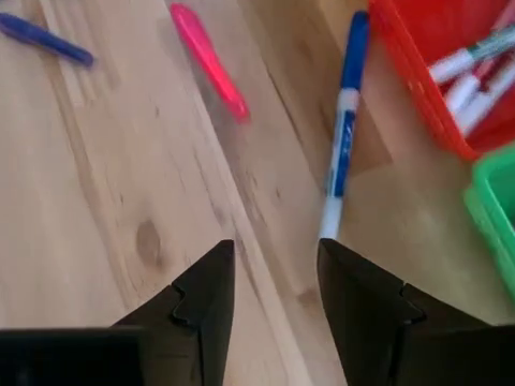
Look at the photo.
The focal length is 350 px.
If you counted objects on each side of the photo's vertical midline, which side's count, right or left, would leave out the blue-and-white marker located at 342,118?
A. left
B. right
A. left
To make the dark blue marker located at 42,39 bump the blue-and-white marker located at 342,118 by a sideways shove, should the shove go leftward or rightward, as the camera sees it?
A. leftward
B. rightward
B. rightward
If this photo were flipped vertically, which side of the dark blue marker located at 42,39 would the pink marker located at 207,58 appear on, left or right?
A. left
B. right
B. right
When handing tools across in bottom-to-top image order, which of the pink marker located at 207,58 or the blue-and-white marker located at 342,118 passes over last?
A. the pink marker
B. the blue-and-white marker
A. the pink marker
